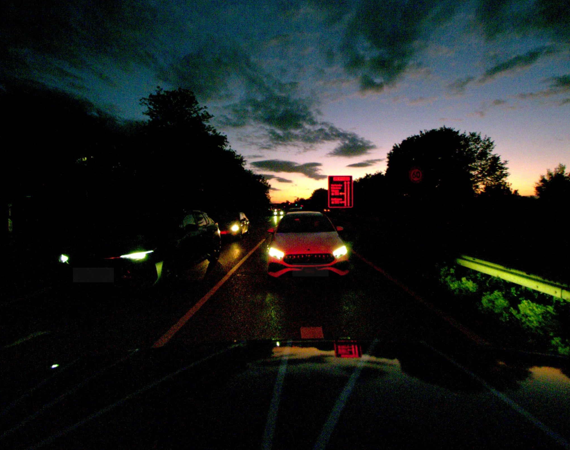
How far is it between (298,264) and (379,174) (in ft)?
175

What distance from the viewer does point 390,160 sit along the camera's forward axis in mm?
38671

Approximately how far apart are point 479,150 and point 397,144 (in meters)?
11.8

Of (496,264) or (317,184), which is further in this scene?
(317,184)

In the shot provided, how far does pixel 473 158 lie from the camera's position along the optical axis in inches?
1090

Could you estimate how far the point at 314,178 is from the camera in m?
26.2

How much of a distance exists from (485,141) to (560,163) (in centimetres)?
891

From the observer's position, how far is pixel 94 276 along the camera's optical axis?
4.35 m

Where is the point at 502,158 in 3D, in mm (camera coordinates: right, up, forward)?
(24061, 7343, 27450)

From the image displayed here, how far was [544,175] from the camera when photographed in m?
29.4

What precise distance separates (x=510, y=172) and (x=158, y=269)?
34.2 metres

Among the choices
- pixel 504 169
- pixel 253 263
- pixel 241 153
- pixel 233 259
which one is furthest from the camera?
pixel 241 153

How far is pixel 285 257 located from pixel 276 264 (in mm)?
275

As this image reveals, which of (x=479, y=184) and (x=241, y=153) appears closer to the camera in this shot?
(x=479, y=184)

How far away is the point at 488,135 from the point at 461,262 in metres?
32.4

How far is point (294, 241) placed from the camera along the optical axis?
5898 millimetres

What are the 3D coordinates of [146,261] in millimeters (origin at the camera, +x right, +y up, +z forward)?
(-2341, -603, 4427)

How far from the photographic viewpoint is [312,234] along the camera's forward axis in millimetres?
6803

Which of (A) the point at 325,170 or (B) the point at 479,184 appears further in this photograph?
(B) the point at 479,184

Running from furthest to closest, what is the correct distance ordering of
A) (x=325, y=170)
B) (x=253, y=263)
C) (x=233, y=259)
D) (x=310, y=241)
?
(x=325, y=170), (x=233, y=259), (x=253, y=263), (x=310, y=241)

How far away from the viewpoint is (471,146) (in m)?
28.0

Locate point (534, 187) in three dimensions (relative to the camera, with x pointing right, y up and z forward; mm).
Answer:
(29912, 4525, 29755)

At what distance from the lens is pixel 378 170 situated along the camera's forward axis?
55.9 meters
